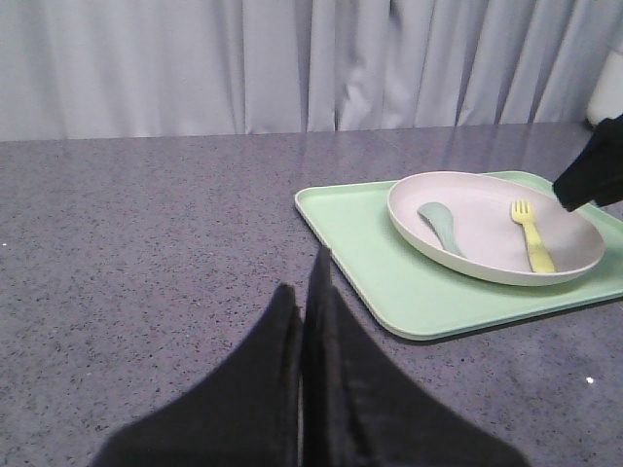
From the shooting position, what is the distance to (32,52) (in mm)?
631

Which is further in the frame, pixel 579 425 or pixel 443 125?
pixel 443 125

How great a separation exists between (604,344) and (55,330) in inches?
17.26

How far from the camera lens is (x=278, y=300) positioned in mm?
114

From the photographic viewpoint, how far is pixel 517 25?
88.4 centimetres

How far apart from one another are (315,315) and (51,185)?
0.554 meters

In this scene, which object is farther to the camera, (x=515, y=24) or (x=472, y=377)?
(x=515, y=24)

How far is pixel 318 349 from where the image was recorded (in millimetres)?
96

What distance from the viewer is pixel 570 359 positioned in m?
0.383

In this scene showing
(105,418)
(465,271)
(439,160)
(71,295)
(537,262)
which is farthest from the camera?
(439,160)

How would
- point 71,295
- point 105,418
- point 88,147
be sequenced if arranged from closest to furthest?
point 105,418
point 71,295
point 88,147

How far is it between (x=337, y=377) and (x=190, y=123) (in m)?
0.722

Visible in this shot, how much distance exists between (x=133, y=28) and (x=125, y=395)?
1.714 feet

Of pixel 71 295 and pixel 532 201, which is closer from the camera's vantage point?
pixel 71 295

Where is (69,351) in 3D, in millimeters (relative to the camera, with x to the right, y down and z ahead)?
(-173, 100, 343)

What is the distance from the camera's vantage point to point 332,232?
520mm

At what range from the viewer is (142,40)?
0.672m

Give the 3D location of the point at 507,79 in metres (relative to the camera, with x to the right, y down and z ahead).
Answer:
(0.382, -0.260, 0.941)

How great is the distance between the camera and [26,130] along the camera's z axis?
0.673 meters

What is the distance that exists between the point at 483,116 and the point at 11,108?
81.2cm

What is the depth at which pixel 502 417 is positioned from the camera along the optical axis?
0.327m

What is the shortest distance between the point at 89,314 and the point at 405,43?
66.3cm

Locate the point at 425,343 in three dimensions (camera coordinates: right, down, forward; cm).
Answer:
(9.1, 10.6, 38.3)
